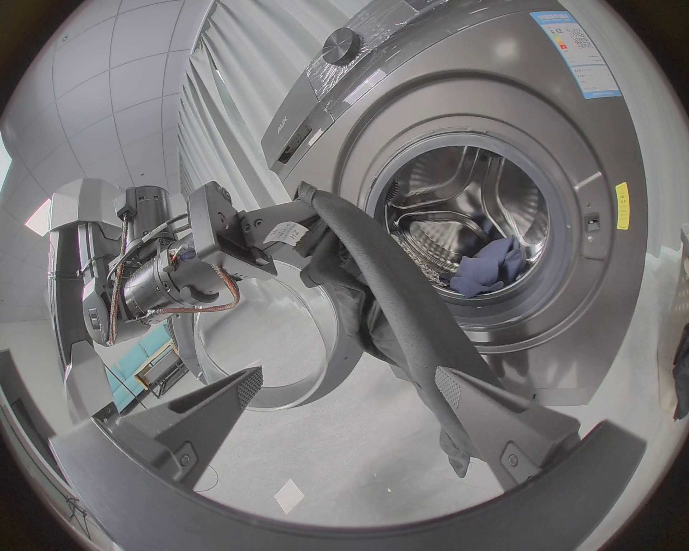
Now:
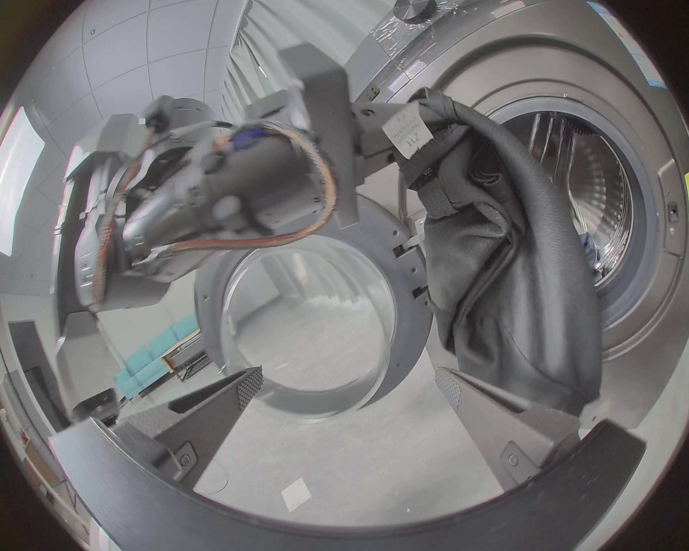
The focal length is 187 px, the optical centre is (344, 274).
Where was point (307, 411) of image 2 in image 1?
[273, 403]
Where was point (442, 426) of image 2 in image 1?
[399, 408]
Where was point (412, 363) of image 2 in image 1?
[357, 355]
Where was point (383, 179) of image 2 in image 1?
hidden
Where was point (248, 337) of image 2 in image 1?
[218, 345]
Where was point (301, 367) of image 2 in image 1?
[265, 366]
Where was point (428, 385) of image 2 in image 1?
[385, 373]
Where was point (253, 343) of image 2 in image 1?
[223, 350]
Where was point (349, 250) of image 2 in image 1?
[293, 268]
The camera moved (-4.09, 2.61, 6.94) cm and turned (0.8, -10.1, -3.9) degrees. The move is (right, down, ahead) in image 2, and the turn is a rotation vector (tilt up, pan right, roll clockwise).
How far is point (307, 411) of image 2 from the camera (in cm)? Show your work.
Match in image 1: (273, 403)
Lens distortion: too large to triangulate
Depth by eye ≈ 27.6 cm
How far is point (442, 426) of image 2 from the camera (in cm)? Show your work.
Match in image 1: (399, 408)
Lens distortion: too large to triangulate
Depth by eye ≈ 39.1 cm
